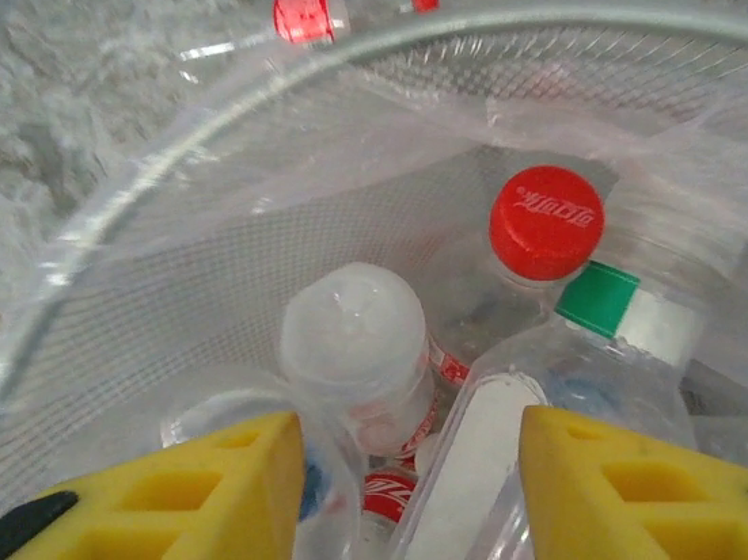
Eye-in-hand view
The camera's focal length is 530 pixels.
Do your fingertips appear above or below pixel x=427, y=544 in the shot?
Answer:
above
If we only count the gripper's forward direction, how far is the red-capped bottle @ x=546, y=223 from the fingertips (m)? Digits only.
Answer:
0.061
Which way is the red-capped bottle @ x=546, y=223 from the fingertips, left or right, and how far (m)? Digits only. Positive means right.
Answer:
+0.037
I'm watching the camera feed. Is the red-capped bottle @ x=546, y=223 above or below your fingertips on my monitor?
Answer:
above
